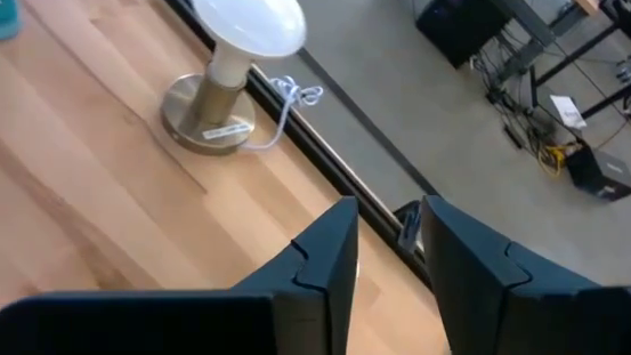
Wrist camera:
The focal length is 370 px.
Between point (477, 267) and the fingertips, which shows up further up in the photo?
the fingertips

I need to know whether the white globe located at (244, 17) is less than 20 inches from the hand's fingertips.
yes

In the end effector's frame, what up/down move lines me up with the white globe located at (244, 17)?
up by 2.0 inches

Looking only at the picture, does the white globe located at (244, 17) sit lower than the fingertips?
no

